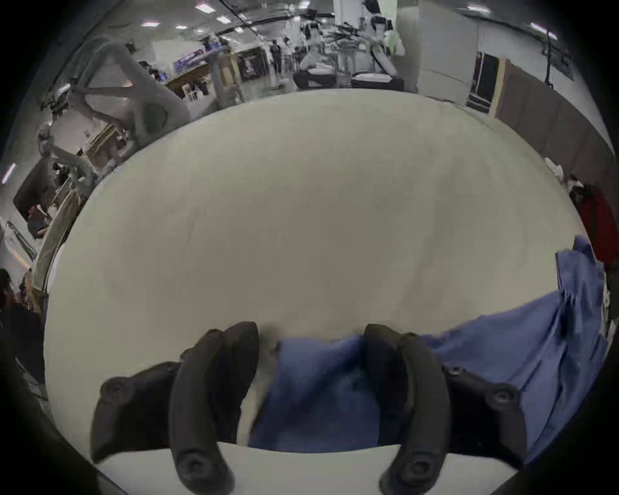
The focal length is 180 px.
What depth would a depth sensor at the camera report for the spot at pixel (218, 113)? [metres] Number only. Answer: 0.418
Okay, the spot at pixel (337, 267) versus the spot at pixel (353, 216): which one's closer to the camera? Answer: spot at pixel (337, 267)
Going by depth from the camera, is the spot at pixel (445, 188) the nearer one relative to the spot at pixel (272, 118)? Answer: Yes.
